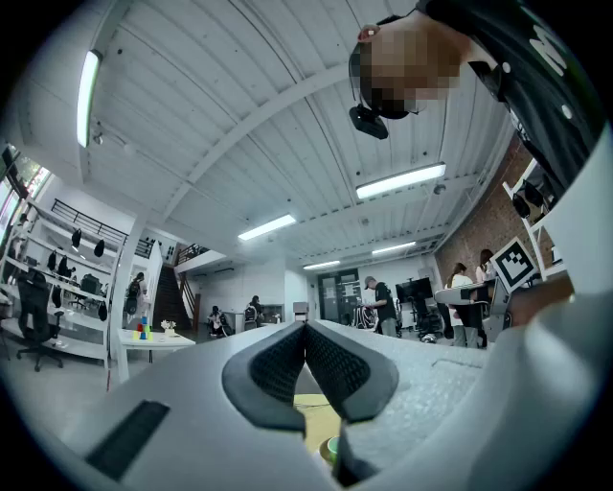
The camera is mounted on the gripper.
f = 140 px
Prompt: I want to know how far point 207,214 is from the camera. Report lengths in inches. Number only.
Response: 101.6

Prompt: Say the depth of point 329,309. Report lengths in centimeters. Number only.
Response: 550.0

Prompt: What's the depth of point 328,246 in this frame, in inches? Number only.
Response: 171.6

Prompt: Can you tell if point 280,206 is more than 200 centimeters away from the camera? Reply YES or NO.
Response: YES.

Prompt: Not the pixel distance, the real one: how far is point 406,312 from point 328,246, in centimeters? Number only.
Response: 405.2

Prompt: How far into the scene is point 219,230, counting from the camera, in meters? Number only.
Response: 3.193

